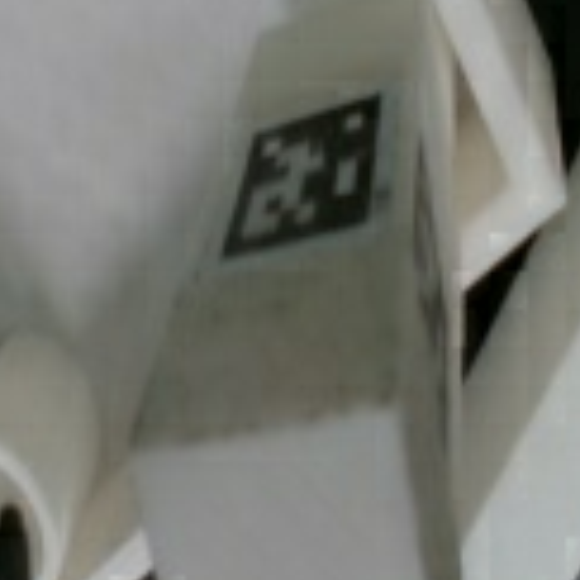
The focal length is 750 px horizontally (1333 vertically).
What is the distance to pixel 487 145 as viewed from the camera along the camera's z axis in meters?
0.144

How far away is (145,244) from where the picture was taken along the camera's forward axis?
18.1 centimetres

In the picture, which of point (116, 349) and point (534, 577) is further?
point (116, 349)

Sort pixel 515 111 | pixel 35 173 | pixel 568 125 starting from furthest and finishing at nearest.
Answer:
pixel 35 173, pixel 568 125, pixel 515 111

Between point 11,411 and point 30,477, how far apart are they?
0.038 ft

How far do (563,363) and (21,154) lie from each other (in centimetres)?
12.6

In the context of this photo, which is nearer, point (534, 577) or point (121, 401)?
point (534, 577)

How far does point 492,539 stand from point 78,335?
0.107 meters

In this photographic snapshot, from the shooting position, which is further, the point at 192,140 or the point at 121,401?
the point at 121,401

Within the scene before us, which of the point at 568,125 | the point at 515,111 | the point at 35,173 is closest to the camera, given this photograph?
the point at 515,111

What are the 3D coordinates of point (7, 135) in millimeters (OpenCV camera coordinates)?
(-69, -21, 181)

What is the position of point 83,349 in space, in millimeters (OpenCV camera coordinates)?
(-55, 9, 198)

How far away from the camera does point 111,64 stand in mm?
167

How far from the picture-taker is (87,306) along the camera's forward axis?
0.193 m

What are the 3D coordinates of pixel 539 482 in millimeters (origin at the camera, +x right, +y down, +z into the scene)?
(48, 21, 148)

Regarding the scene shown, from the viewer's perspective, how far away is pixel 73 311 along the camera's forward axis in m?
0.195

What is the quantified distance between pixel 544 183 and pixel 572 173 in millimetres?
19

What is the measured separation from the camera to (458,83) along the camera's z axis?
151mm

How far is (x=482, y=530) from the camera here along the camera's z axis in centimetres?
15.5

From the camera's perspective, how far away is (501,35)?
13.2cm

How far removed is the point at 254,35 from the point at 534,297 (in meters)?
0.064

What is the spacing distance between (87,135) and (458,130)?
0.279 ft

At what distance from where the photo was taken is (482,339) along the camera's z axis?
16.4 cm
